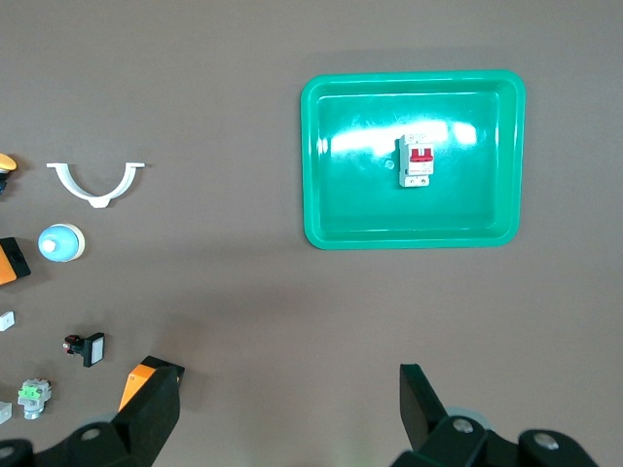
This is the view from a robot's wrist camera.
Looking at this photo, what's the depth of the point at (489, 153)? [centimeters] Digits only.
59
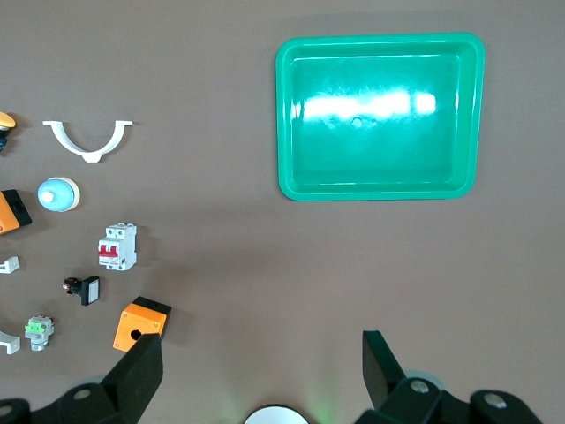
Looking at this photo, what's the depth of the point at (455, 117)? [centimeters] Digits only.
58
